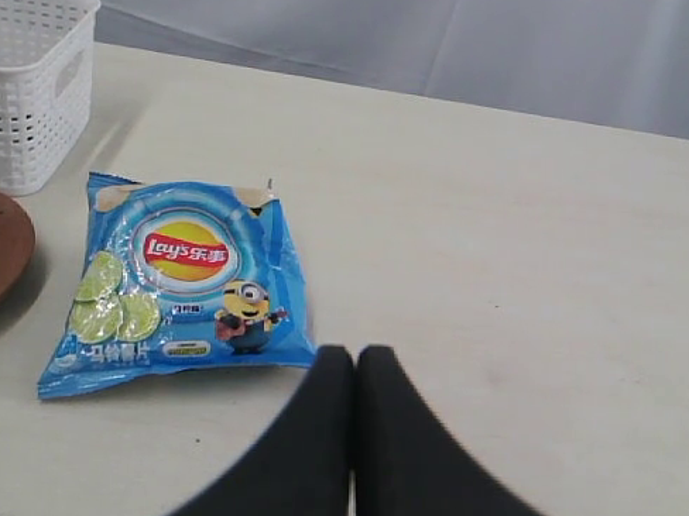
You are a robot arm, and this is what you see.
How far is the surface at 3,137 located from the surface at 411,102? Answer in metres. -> ~0.375 m
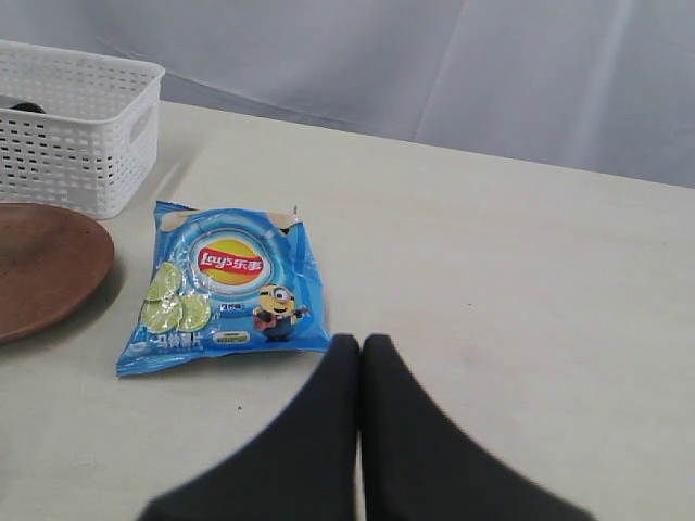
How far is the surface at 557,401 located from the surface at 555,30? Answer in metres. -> ~0.499 m
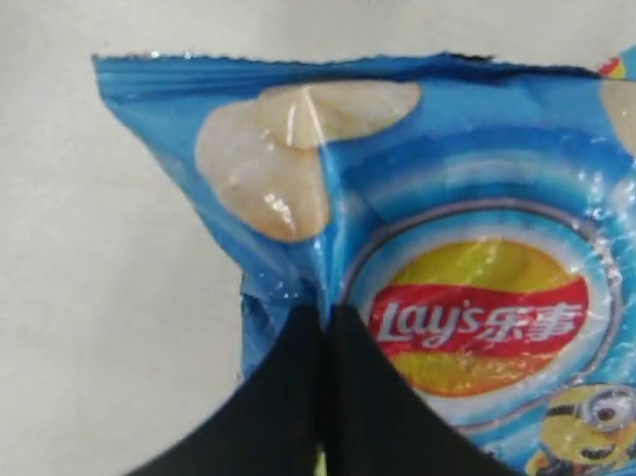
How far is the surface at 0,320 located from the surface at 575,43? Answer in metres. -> ~0.217 m
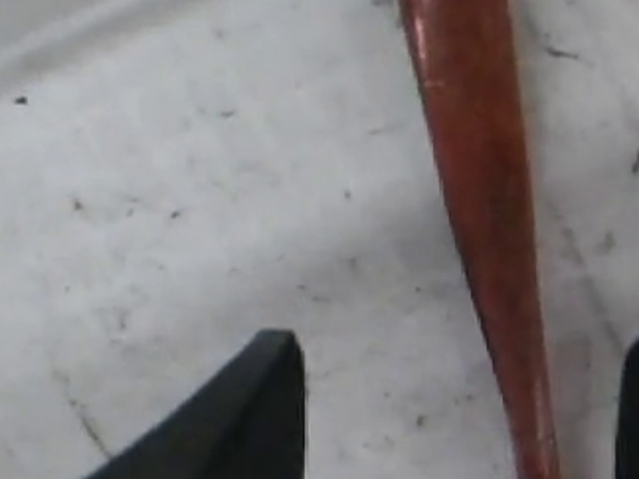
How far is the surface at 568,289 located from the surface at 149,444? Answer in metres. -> ~0.095 m
